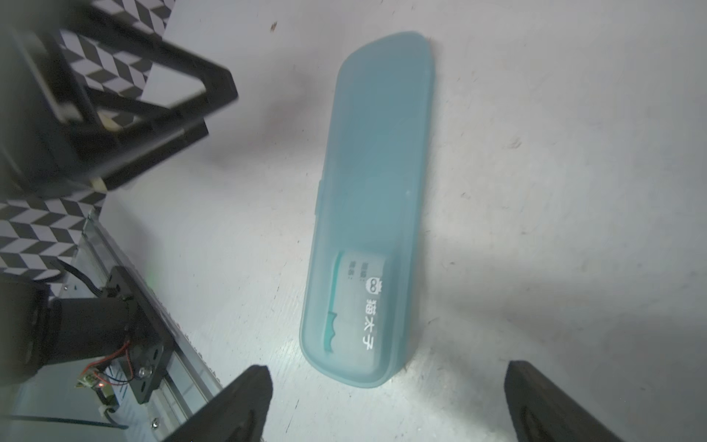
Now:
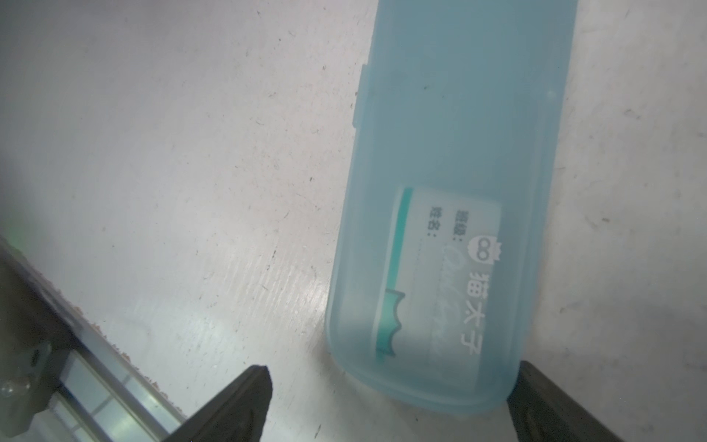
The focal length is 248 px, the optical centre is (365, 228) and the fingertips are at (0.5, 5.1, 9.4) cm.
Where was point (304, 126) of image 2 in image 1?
[295, 209]
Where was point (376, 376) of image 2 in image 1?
[325, 366]
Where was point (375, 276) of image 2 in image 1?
[323, 304]
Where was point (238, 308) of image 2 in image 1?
[258, 323]
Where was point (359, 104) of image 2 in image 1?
[318, 203]
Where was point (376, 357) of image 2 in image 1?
[324, 354]
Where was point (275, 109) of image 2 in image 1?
[281, 199]
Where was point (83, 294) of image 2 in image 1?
[181, 316]
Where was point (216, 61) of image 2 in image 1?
[253, 172]
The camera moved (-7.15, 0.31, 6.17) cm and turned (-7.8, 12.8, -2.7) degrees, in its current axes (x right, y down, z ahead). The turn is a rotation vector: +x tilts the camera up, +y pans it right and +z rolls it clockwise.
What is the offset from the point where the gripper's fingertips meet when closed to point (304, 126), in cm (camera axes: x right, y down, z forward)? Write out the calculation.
In image 1: (295, 209)
Lens distortion: small
Without the rotation = (295, 209) rotated by (7.8, -12.8, 2.7) degrees = (230, 166)
Parallax in x = 230 − 304 = -74 px
Pixels from centre = 230 − 365 = -135 px
Depth = (focal length × move right − pixels from centre × move ahead) ÷ parallax = (248 × (-7.15) − (-135) × 6.17) ÷ (-74) = (-1773.2 − (-832.95)) ÷ (-74) = -940.25 ÷ (-74) = 12.7 cm
Right of the camera ≈ -3.1 cm
Down from the camera ≈ -4.9 cm
From the fingertips = (right, down, depth) − fingertips = (-3.1, -4.9, 12.7) − (0.5, 5.1, 9.4) = (-3.6, -10.0, 3.3) cm
Between the fingers? no
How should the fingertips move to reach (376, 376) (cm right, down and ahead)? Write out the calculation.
In image 1: (325, 366)
Lens distortion: small
Without the rotation = (325, 366) rotated by (7.8, -12.8, 2.7) degrees = (264, 328)
Parallax in x = 264 − 376 = -112 px
Pixels from centre = 264 − 365 = -101 px
Depth = (focal length × move right − pixels from centre × move ahead) ÷ parallax = (248 × (-7.15) − (-101) × 6.17) ÷ (-112) = (-1773.2 − (-623.17)) ÷ (-112) = -1150.03 ÷ (-112) = 10.3 cm
Right of the camera ≈ 0.5 cm
Down from the camera ≈ 5.7 cm
From the fingertips = (right, down, depth) − fingertips = (0.5, 5.7, 10.3) − (0.5, 5.1, 9.4) = (0.0, 0.6, 0.9) cm
Between the fingers? yes
